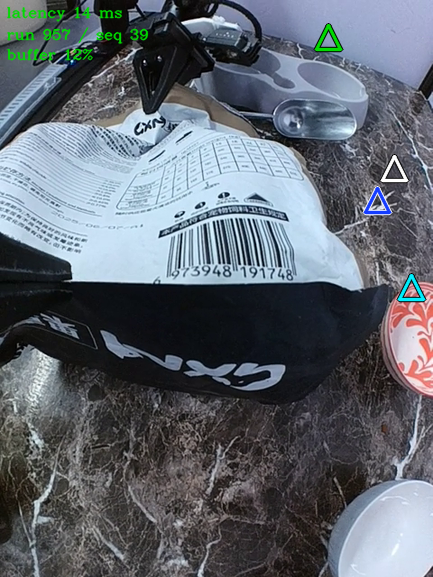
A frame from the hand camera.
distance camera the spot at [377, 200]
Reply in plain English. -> Its depth is about 15.0 inches.
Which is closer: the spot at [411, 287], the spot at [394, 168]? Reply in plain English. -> It looks like the spot at [411, 287] is nearer.
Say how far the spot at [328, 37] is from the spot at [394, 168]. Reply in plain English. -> Around 17.7 inches.
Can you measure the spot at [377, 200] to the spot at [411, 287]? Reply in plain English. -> My estimate is 6.7 inches.
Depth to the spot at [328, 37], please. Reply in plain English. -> I'd estimate 22.3 inches.
